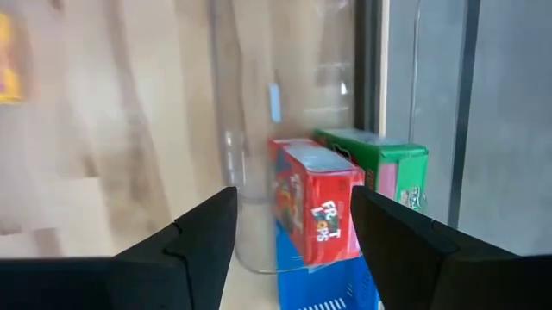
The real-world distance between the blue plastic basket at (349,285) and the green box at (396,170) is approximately 22.1 cm.
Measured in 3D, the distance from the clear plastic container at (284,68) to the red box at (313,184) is 15.4 cm.
